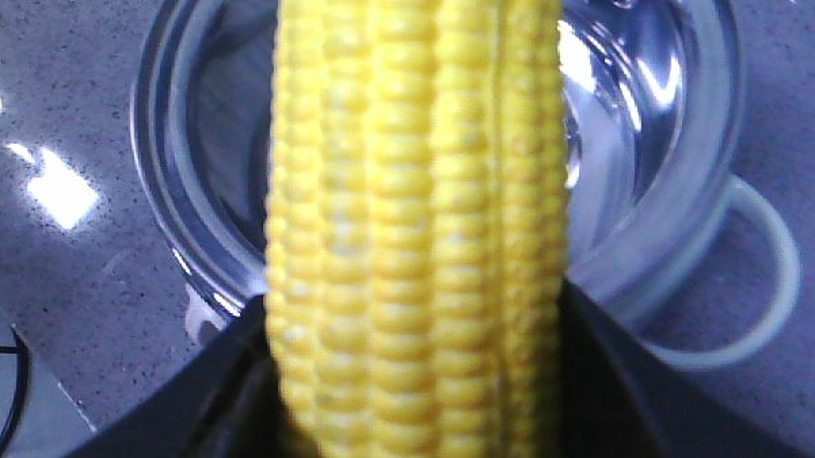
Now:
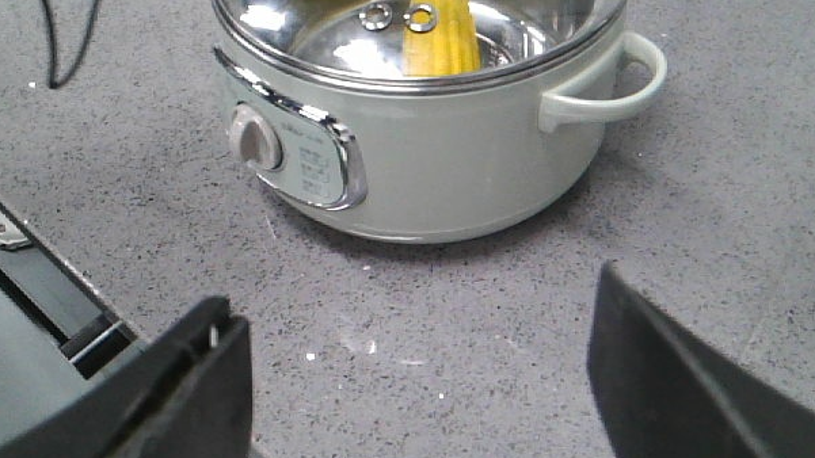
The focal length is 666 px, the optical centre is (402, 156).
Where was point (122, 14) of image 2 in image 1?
[94, 0]
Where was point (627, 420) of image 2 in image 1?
on the gripper
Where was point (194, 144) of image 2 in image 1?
hidden
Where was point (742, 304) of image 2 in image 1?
out of view
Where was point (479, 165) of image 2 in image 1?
hidden
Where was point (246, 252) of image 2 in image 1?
hidden
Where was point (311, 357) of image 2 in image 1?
out of view
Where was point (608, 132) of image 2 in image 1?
hidden
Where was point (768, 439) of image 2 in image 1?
on the gripper
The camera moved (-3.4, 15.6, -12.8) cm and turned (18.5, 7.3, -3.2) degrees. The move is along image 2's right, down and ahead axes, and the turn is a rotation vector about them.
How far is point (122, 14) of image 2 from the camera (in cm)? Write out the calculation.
Same point in image 1: (94, 0)
Lens distortion: small
With the camera's turn undone = (94, 0) rotated by (-18.5, -7.3, 3.2) degrees = (-2, 195)
Shift in y = 195 - 14 = 181 px
Pixels from centre = 195 - 156 = 39 px
Depth = (focal length · move down - pixels from centre · move ahead) / shift = (666 · 15.6 - 39 · (-12.8)) / 181 = (10389.6 - (-499.2)) / 181 = 10888.8 / 181 = 60.2 cm
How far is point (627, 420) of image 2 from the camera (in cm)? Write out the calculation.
Same point in image 1: it moves with the camera, so can't triangulate
Depth ≈ 9.9 cm
